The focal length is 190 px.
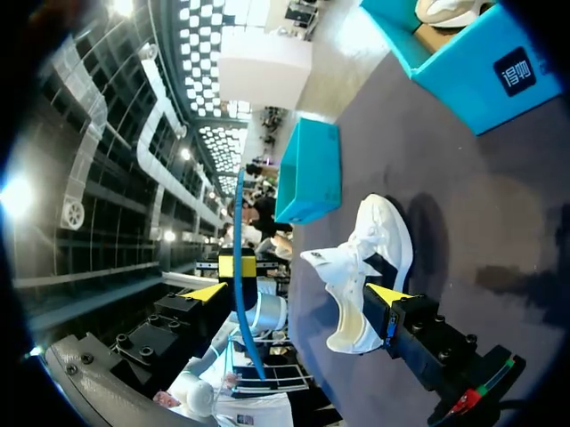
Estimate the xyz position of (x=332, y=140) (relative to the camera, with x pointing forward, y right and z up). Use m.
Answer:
(0.573, 0.116, 0.255)

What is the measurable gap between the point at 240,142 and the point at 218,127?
114.9 centimetres

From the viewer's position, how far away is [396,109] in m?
0.306

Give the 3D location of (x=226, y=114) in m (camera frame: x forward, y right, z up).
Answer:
(6.199, -2.790, 4.113)

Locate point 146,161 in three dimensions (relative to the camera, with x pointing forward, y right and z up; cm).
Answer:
(415.1, -460.2, 174.2)

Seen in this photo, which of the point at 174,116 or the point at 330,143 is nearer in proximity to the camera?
the point at 330,143

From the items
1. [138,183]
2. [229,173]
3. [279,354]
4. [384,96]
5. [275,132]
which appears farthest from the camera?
[229,173]

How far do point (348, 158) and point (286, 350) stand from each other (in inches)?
153.71

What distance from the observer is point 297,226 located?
100.5 centimetres

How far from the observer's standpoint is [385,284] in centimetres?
25.7

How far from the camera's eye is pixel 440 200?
0.217 m

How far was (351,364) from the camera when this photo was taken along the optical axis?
1.155ft

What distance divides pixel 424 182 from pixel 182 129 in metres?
7.921

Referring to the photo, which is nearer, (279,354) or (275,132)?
(279,354)

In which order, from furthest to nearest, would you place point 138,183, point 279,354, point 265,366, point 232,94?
1. point 232,94
2. point 138,183
3. point 279,354
4. point 265,366

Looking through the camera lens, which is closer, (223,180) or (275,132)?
(275,132)

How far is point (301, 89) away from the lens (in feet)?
15.298

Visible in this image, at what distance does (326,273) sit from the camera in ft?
0.809

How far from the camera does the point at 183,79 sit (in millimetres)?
4224

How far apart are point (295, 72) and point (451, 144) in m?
5.541

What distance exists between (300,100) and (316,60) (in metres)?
1.445

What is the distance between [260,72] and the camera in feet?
13.288

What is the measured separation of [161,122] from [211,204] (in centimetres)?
410.2
